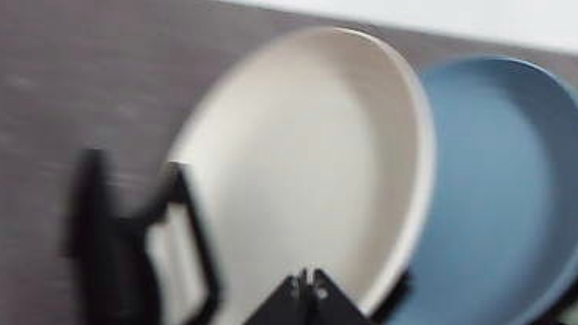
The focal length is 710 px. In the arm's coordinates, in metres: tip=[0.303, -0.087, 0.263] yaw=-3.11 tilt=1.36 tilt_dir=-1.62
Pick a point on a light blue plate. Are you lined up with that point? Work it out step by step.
Light blue plate: pixel (509, 234)
Spot straight below the gripper: below the picture
Offset right in the picture ≈ 0.179 m
Offset up in the picture ≈ 0.237 m
Picture right, in the arm's axes = (cos(yaw), sin(yaw)) = (cos(-3.11), sin(-3.11)) = (-1.000, -0.032)
Picture up, in the arm's axes = (-sin(yaw), cos(yaw)) = (0.032, -1.000)
Move = offset right × picture right + offset up × picture up = 0.179 × (-1.000, -0.032) + 0.237 × (0.032, -1.000) = (-0.171, -0.243) m
Goal = tip + move = (0.303, -0.087) + (-0.171, -0.243) = (0.132, -0.330) m
Length of the move = √((-0.171)² + (-0.243)²) = 0.297 m
Lined up (within 0.02 m)? 0.297 ≥ 0.02, so no
